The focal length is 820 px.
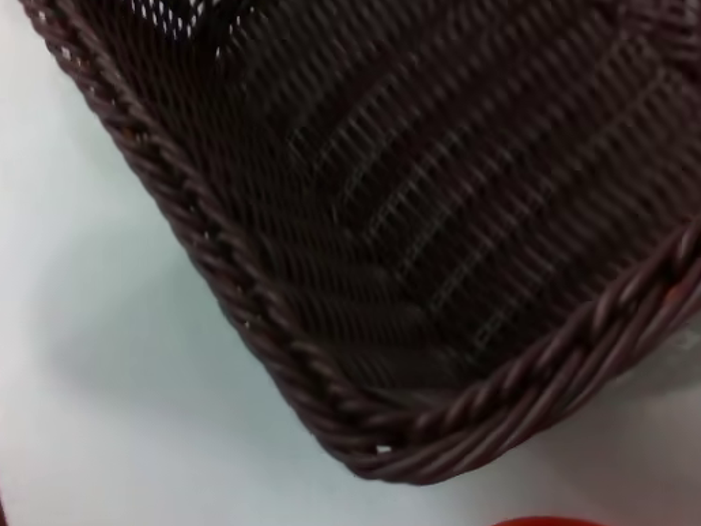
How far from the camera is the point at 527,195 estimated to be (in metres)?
0.282

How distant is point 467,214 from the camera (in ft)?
0.935

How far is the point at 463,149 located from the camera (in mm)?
295

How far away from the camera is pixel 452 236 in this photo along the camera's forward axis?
0.284 metres

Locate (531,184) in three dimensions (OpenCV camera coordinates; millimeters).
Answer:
(62, -27, 283)

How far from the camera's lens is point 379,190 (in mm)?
300

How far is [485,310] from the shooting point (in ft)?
0.898

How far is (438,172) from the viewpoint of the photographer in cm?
29.4

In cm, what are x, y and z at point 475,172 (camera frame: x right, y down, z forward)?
(4.4, -3.2, 29.0)

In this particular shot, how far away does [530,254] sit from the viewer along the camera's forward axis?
0.275m

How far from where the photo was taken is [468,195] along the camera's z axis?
0.287 meters
